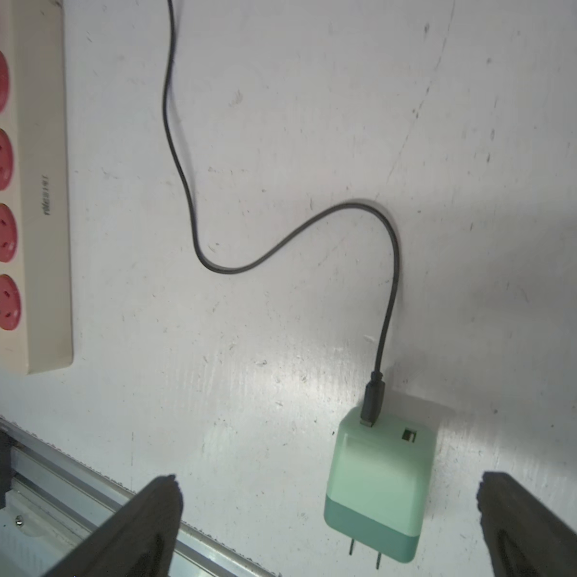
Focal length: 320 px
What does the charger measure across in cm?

~3.8 centimetres

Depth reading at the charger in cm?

~12.5 centimetres

